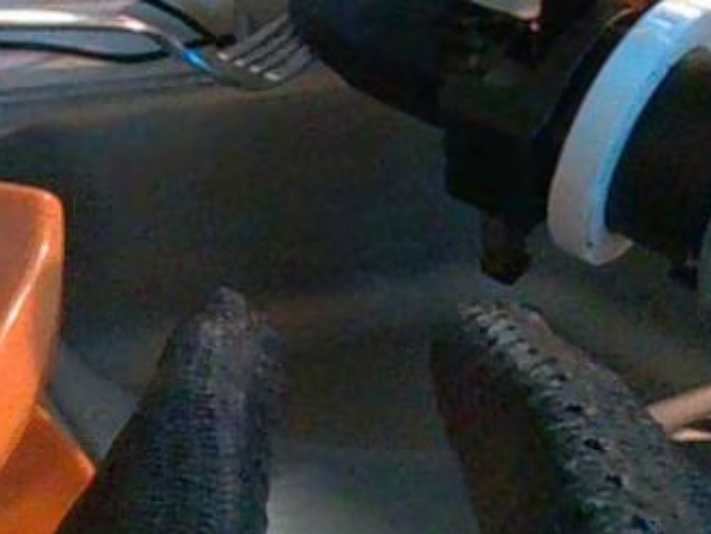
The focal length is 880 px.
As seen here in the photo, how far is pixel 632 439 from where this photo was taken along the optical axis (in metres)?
0.073

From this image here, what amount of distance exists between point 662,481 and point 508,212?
0.556 ft

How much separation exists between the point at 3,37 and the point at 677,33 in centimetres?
44.5

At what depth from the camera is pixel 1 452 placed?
11.5 cm

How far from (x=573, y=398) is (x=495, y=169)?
0.153m

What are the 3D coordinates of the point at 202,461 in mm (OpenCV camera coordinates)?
(-13, 16, 69)

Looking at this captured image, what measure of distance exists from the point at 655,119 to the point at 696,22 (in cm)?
2.6

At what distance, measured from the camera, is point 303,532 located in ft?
0.611

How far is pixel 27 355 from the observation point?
0.424ft

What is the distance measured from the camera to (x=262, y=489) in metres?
0.072

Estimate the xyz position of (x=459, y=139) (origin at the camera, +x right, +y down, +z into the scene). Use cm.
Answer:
(2.7, -3.3, 22.8)

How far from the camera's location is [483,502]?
88 millimetres

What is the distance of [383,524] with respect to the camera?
0.191m

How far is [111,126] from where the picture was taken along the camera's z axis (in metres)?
0.493

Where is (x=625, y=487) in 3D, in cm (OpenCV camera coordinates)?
(2.1, 1.7, 6.7)

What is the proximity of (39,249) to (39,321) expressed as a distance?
1.8 cm

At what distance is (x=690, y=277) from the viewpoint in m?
0.216
